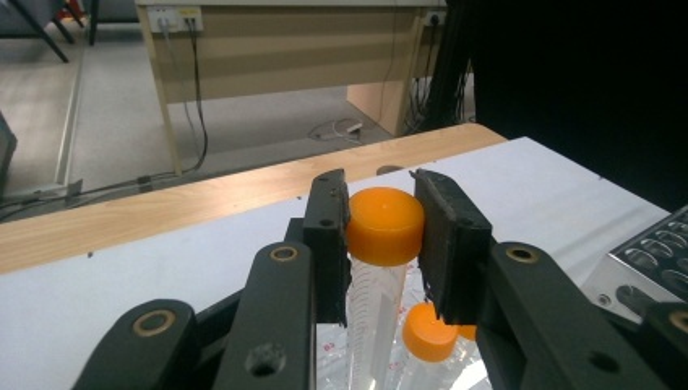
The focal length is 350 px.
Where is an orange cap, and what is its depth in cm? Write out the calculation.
Pixel: (430, 337)
Endpoints: (407, 315), (450, 353)
Size in the image = √((450 - 407)² + (353 - 315)²) = 57 px
Actual size ≈ 2.3 cm
Depth = focal length × actual size / size in the image = 350 × 2.3 / 57 = 14.1 cm
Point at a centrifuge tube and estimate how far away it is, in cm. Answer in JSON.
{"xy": [399, 236], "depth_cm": 9.3}
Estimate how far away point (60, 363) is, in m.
0.231
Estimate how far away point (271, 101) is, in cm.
231.1
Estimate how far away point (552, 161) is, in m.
0.508
